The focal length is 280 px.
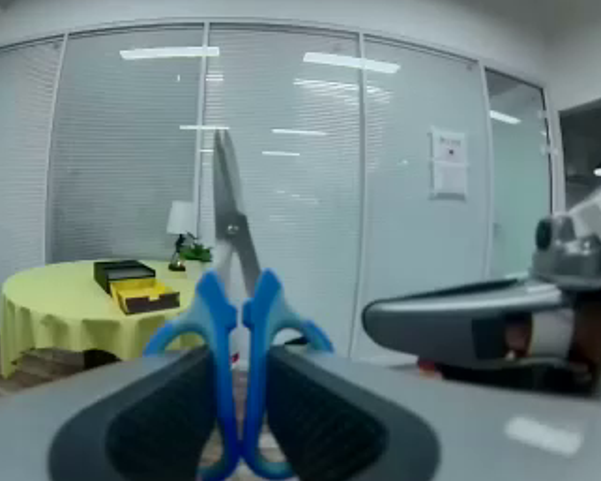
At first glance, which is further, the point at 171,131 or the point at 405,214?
the point at 405,214

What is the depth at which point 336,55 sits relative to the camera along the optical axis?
5.769 feet

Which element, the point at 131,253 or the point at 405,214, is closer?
the point at 131,253

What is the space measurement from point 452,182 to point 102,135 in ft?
8.182

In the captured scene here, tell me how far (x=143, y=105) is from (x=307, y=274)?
5.081ft

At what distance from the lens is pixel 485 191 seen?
2.145 metres

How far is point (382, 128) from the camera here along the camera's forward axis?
188.3 cm

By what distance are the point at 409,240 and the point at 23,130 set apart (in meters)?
2.879

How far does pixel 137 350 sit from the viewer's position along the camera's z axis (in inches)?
29.34

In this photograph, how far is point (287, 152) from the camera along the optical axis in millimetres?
1747

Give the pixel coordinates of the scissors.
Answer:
(236, 320)

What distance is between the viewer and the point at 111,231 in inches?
60.77

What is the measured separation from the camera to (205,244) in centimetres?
168.5

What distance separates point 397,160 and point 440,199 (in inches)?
17.61

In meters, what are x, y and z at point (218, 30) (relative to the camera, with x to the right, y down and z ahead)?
(-0.495, -1.425, 1.551)

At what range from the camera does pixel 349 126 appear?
182.6 centimetres

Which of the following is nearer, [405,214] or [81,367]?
[81,367]

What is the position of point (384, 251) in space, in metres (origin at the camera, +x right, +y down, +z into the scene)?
(0.575, 0.080, 1.974)
